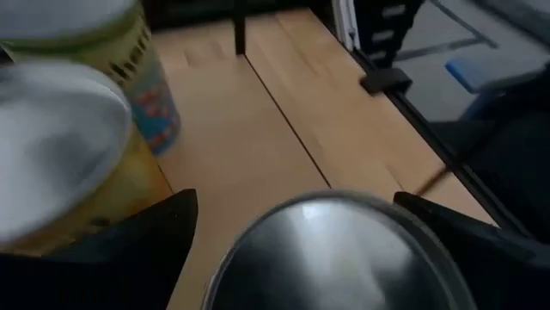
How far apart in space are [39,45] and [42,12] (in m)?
0.017

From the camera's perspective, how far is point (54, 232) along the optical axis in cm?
7.6

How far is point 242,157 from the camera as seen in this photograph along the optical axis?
0.233m

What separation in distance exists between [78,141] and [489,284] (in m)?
0.122

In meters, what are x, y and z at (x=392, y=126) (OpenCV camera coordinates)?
(0.120, -0.033, 0.288)

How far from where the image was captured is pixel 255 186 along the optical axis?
0.216m

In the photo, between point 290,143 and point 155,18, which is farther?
point 155,18

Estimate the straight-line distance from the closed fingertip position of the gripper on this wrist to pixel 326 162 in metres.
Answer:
0.152

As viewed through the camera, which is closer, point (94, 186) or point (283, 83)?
point (94, 186)

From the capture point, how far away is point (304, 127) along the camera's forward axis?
0.280m

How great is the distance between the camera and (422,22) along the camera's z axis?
0.610 metres

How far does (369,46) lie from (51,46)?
353 mm

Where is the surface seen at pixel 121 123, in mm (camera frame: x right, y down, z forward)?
(-51, -11, 91)

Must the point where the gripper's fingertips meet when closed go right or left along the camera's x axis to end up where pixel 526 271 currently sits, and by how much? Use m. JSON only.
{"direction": "right", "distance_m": 0.043}

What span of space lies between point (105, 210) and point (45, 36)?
85mm

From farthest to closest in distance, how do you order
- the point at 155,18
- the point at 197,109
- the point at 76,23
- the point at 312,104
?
the point at 155,18 > the point at 312,104 > the point at 197,109 > the point at 76,23

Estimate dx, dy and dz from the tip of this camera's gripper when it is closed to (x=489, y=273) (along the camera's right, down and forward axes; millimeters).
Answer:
(41, 9, -43)

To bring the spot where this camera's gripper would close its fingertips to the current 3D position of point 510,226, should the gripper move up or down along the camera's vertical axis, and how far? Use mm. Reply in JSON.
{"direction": "down", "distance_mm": 38}

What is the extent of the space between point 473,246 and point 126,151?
0.335 ft

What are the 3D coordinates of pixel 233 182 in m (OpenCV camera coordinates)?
(-0.034, 0.019, 0.218)

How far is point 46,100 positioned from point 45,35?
0.126 ft

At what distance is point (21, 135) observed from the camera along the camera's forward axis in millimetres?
88

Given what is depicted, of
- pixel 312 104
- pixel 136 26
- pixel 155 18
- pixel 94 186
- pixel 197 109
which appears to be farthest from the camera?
pixel 155 18

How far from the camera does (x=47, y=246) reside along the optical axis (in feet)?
0.254

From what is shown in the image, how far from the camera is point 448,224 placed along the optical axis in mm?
79

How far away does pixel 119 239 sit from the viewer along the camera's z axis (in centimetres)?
6.5
